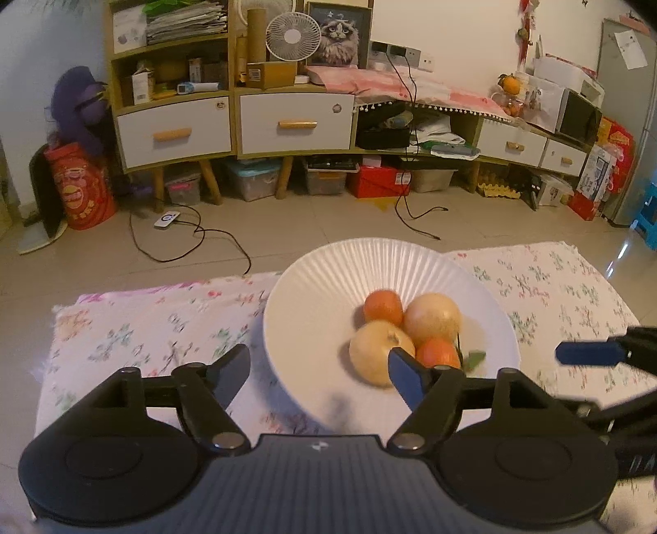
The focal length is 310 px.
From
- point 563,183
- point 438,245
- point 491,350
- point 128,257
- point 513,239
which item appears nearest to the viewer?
point 491,350

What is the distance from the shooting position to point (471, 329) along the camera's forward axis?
249 millimetres

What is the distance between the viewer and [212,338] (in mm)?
252

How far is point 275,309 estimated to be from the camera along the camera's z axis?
0.760ft

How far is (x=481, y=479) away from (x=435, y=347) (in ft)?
0.57

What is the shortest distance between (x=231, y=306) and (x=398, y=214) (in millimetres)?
891

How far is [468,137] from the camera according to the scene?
40.53 inches

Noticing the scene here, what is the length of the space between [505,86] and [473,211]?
2.300 ft

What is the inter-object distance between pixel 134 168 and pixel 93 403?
100.0 centimetres

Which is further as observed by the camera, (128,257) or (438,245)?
(438,245)

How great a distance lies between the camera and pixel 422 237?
0.96 m

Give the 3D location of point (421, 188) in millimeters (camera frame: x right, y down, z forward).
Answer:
(419, -382, 1172)

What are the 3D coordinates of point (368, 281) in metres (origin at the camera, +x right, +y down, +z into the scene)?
(0.046, 0.000, 0.289)

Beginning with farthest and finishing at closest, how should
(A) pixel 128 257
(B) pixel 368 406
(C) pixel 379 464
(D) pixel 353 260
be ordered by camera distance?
(A) pixel 128 257 → (D) pixel 353 260 → (B) pixel 368 406 → (C) pixel 379 464

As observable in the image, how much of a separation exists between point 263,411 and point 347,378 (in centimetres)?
6.6

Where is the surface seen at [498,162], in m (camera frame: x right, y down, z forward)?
(0.795, -0.527, 1.117)

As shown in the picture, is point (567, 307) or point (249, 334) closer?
point (249, 334)

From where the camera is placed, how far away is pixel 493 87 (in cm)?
110.4

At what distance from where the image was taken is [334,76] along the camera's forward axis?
2.727 ft

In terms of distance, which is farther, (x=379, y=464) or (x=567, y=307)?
(x=567, y=307)

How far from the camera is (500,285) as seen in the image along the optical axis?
12.77 inches

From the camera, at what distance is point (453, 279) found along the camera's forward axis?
0.924 feet

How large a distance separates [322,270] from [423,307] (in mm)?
95
